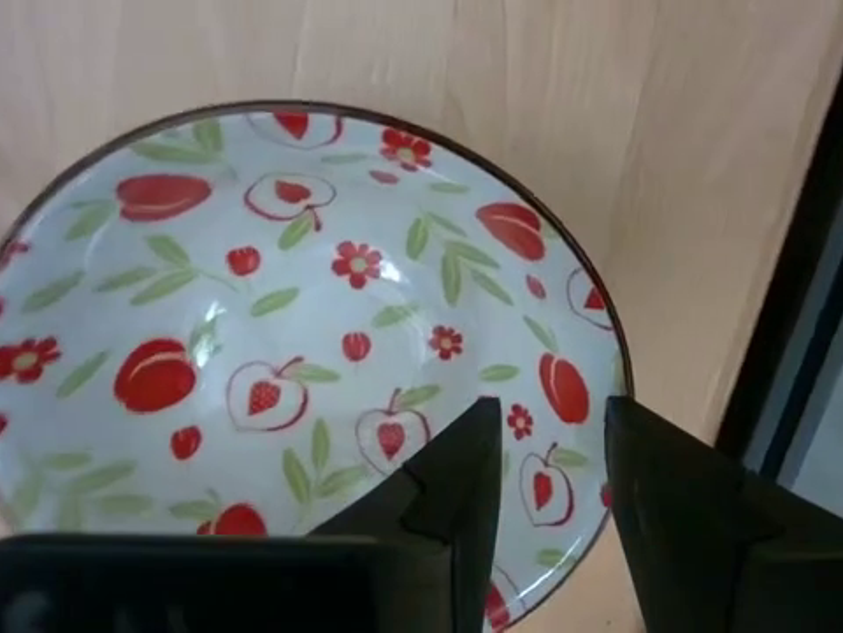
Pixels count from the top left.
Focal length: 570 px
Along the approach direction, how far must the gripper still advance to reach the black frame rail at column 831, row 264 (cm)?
Approx. 5.2 centimeters
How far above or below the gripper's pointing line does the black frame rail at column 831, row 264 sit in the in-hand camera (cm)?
Up: 1.8 centimeters
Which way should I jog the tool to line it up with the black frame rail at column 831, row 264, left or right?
Right
